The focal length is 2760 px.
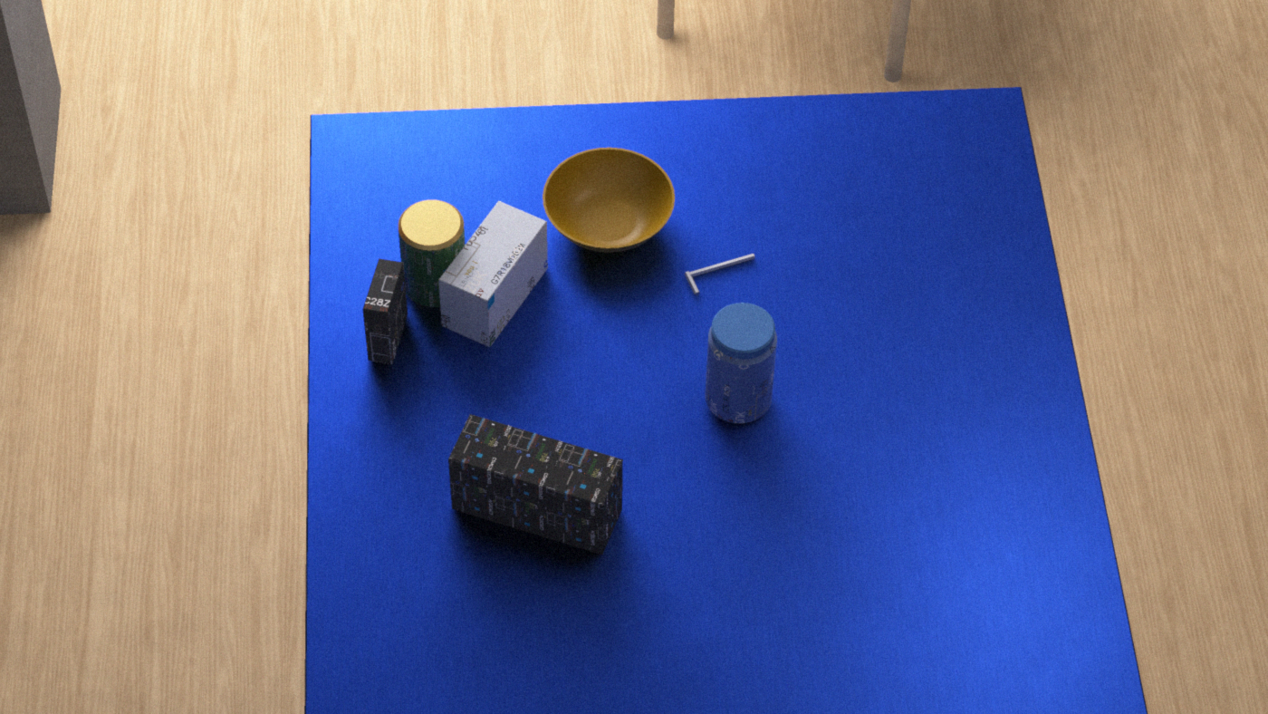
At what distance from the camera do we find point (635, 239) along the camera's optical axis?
320.0cm

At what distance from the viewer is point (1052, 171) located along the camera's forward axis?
4.353m

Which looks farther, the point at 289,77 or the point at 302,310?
the point at 289,77

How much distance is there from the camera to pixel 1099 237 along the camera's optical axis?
427.1 centimetres

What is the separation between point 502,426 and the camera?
9.607ft

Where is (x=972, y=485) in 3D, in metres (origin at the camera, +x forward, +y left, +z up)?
(3.005, -0.369, -0.140)

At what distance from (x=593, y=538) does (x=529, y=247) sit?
0.367 metres

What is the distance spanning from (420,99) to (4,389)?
32.66 inches

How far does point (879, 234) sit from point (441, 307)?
0.525 m

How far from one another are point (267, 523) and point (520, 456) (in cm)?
111.1

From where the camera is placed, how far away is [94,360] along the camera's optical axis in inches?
161.60

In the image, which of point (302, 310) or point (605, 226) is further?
point (302, 310)

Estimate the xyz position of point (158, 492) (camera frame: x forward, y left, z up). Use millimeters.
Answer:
(3962, 684, -195)

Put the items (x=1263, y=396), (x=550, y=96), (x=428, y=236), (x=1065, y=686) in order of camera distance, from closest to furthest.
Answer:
(x=1065, y=686) < (x=428, y=236) < (x=1263, y=396) < (x=550, y=96)

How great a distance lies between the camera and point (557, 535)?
2.946 m

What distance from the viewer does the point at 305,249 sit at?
4.238 meters

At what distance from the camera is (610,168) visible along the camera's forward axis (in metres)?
3.244
